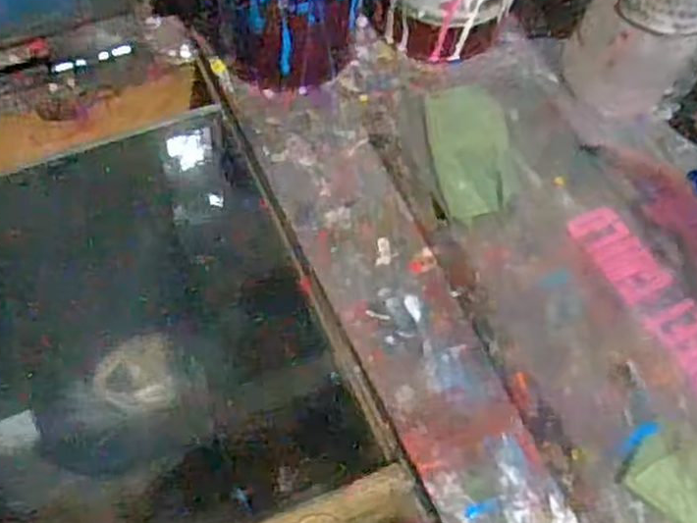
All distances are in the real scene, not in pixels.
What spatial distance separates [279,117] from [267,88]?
0.03 metres

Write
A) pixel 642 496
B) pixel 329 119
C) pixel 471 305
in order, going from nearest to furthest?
pixel 642 496 < pixel 471 305 < pixel 329 119

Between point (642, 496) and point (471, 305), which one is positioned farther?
point (471, 305)

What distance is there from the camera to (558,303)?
0.53 meters

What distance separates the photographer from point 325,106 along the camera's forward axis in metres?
0.60

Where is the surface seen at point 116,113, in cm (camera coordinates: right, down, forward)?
(-19.3, -12.1, 62.6)

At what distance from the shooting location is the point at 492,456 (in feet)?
1.56

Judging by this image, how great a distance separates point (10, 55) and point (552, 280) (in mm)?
420

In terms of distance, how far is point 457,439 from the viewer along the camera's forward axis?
48.0cm

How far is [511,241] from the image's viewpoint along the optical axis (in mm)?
551

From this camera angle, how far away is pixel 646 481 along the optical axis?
0.47 meters

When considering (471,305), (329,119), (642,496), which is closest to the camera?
(642,496)

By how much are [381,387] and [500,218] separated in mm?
156

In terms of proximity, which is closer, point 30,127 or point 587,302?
point 587,302

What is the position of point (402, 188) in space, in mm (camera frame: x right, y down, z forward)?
(37, -50, 568)

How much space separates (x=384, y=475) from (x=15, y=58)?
15.76 inches

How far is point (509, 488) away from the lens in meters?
0.47

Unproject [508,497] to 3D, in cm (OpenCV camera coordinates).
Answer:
(9.7, 14.6, 46.3)

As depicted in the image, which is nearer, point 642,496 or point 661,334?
point 642,496

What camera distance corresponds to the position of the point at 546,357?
51.3 cm

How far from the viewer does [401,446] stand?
18.70 inches

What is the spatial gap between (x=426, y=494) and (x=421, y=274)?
0.15 metres

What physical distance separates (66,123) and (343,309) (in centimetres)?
28.2
